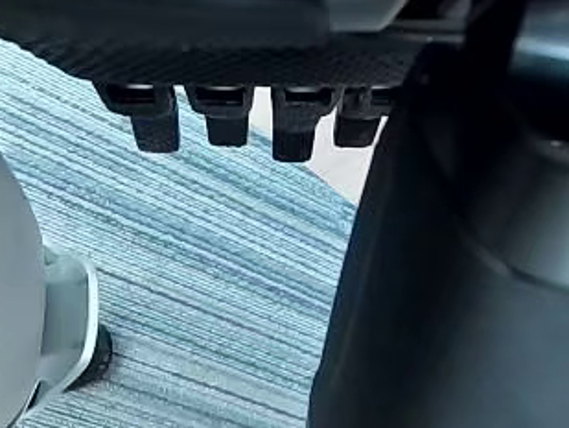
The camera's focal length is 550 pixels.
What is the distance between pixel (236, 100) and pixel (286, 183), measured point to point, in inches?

Approximately 17.1 in.

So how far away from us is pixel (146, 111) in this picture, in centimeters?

About 12.0 cm.

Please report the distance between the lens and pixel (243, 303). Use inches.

20.0 in, roughly.

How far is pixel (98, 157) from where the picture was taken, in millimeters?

Estimated at 483 mm.

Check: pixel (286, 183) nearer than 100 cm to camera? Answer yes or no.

Yes.

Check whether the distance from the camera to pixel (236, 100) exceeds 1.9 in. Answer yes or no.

Yes.

